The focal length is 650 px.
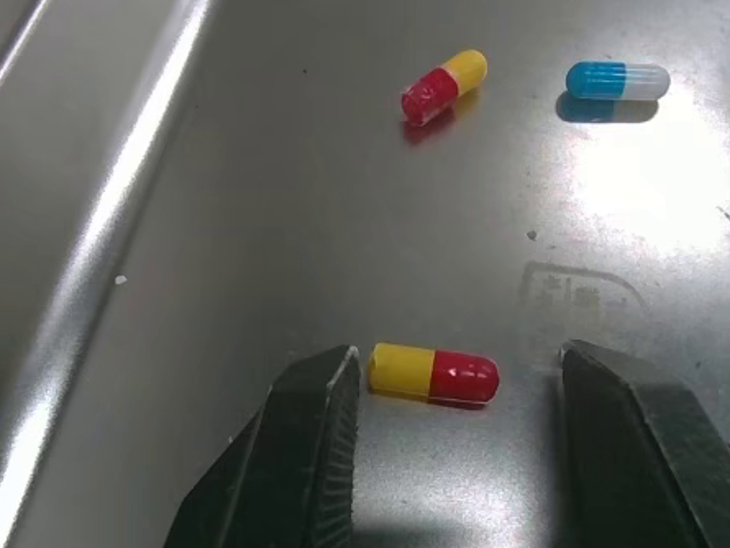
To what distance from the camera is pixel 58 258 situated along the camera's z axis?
11.4 centimetres

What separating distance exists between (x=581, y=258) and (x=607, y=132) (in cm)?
3.1

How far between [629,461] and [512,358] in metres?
0.035

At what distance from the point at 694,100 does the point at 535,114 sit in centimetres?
3.3

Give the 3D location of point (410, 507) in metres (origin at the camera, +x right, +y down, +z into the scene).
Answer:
(0.007, 0.034, 0.093)

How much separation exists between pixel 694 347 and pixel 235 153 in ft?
0.299

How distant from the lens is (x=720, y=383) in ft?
0.321

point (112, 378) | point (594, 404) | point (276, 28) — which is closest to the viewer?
point (594, 404)

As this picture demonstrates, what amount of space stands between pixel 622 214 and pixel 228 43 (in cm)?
9.2

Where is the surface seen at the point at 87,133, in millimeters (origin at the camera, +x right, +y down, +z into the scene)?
(-51, -26, 123)

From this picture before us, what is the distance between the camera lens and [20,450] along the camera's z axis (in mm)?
100

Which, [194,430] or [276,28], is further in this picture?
[276,28]

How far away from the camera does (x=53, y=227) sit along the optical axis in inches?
4.49

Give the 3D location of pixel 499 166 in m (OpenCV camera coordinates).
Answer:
(0.026, -0.021, 0.124)

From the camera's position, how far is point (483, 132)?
0.129m

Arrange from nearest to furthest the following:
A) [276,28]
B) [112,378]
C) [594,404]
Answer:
[594,404] < [112,378] < [276,28]

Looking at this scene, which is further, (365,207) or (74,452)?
(365,207)

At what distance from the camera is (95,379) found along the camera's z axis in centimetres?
10.6

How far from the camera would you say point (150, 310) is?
112 millimetres

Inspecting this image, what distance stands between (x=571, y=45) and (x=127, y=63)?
3.66 inches

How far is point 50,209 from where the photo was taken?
0.375 ft

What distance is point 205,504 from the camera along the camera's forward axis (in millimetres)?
66

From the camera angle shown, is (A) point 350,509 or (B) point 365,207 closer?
(A) point 350,509
